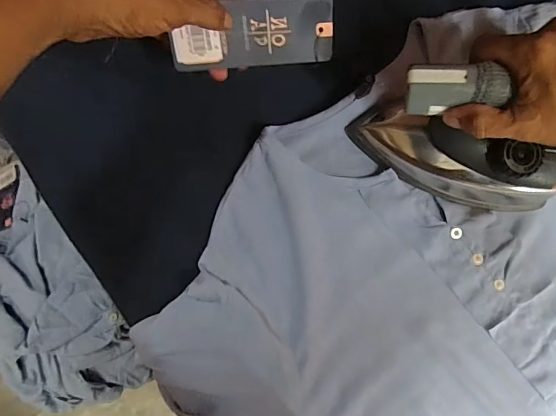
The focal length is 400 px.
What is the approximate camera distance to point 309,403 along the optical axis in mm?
335

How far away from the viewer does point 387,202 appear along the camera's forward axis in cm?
35.7

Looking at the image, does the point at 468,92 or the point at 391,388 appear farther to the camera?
the point at 391,388

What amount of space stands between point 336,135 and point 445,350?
21.9 centimetres

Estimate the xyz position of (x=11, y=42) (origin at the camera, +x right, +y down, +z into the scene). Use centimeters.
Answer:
(-12.9, -8.1, 21.9)

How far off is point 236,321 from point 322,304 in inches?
2.89

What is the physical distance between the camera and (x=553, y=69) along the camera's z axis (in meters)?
0.21

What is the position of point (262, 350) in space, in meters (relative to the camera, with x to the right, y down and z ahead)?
(-0.012, 0.119, 0.336)

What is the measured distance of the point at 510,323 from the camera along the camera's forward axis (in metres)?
0.35

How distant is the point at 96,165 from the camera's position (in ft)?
1.18

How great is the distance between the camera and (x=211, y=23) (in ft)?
0.91

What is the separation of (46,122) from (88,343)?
37.3 centimetres

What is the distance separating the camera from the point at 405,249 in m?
0.35

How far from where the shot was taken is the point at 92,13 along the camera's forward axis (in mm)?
240

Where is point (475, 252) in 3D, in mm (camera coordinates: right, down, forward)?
(184, 42, 355)

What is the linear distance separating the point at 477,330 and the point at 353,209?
0.527 feet

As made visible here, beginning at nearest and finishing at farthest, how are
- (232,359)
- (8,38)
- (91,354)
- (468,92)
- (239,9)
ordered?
1. (8,38)
2. (468,92)
3. (239,9)
4. (232,359)
5. (91,354)

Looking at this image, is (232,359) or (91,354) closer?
(232,359)

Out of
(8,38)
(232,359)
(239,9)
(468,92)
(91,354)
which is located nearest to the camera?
(8,38)

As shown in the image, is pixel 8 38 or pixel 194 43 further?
pixel 194 43

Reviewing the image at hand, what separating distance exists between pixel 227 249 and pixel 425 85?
20.0 cm

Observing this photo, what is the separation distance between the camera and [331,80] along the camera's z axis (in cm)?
36.3

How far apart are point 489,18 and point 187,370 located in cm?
41.5
